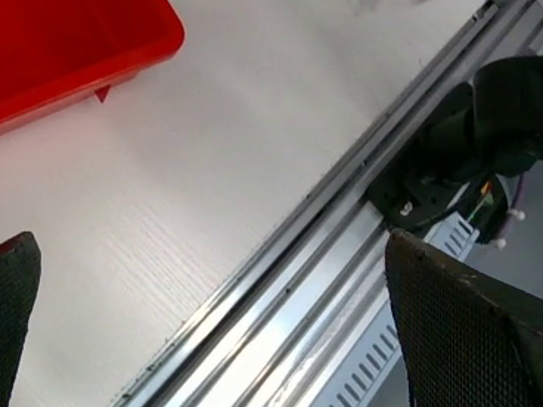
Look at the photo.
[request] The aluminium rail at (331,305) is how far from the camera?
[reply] roughly 49.6 centimetres
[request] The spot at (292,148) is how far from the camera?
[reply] roughly 52.1 centimetres
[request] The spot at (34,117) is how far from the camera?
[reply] roughly 39.9 centimetres
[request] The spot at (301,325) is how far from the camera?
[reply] roughly 47.8 centimetres
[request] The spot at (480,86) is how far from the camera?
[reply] roughly 50.1 centimetres
